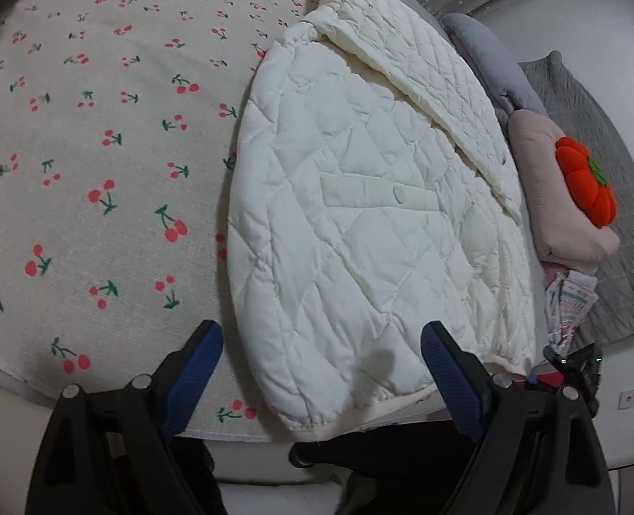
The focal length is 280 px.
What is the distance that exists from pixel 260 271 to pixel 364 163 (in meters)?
0.10

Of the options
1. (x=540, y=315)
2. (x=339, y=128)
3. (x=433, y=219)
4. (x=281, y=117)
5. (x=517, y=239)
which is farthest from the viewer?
(x=540, y=315)

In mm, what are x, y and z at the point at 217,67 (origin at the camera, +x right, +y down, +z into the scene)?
(-53, -100, 112)

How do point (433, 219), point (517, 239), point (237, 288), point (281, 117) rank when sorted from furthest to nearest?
point (517, 239) → point (433, 219) → point (281, 117) → point (237, 288)

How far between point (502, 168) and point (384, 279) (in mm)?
338

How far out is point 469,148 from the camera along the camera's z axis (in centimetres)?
25.2

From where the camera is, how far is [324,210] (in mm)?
129

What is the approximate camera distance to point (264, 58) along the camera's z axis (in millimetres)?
129

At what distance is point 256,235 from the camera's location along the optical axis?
0.337 ft

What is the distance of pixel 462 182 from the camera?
24.0 centimetres

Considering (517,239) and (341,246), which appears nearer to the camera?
(341,246)

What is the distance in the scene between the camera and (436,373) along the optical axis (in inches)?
3.65

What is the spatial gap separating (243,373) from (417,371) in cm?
9.5

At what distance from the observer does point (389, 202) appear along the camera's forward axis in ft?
0.53

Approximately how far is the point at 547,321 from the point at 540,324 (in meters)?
0.11

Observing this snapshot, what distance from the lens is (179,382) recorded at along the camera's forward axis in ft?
0.23

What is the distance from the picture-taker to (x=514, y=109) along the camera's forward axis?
0.64 meters

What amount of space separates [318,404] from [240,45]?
0.628 ft

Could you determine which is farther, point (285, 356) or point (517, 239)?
point (517, 239)

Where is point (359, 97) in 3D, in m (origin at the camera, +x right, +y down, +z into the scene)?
(0.031, -0.118, 0.176)

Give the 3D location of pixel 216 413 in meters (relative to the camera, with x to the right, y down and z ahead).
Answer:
(-0.044, 0.068, 0.100)

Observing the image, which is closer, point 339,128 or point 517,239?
point 339,128

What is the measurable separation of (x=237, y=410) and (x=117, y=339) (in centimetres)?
6.0
